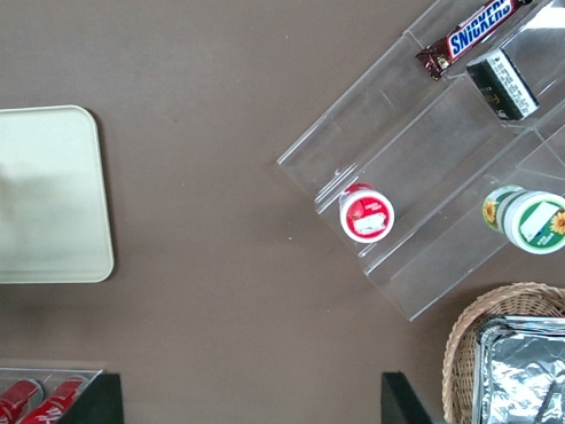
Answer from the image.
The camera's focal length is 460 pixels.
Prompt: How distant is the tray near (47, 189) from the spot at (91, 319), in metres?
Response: 0.201

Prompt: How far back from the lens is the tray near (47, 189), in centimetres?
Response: 64.1

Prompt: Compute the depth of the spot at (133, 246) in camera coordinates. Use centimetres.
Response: 65.1

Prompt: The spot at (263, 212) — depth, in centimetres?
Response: 62.6

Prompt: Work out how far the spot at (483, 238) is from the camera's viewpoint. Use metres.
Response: 0.593

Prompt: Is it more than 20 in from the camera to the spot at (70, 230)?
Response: yes

